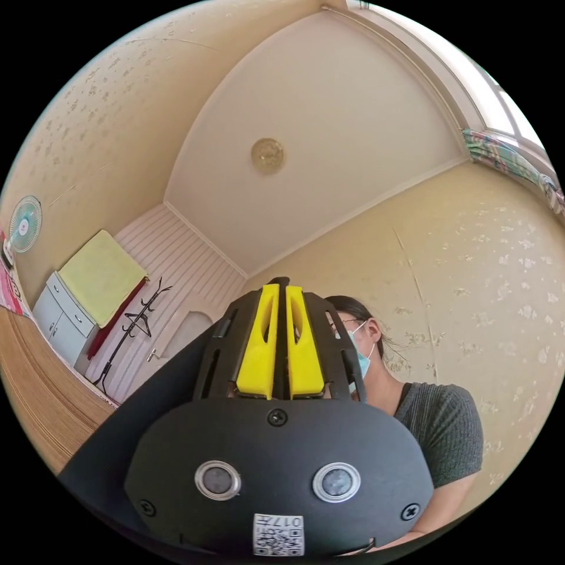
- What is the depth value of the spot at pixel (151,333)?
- 7 ft
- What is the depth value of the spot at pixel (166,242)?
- 9 ft
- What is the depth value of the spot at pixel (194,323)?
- 9 ft
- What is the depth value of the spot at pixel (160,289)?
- 8 ft
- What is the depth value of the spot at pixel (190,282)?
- 10 ft
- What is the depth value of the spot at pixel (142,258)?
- 8 ft
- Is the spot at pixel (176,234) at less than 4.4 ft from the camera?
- no
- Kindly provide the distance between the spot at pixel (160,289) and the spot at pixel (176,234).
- 4 ft
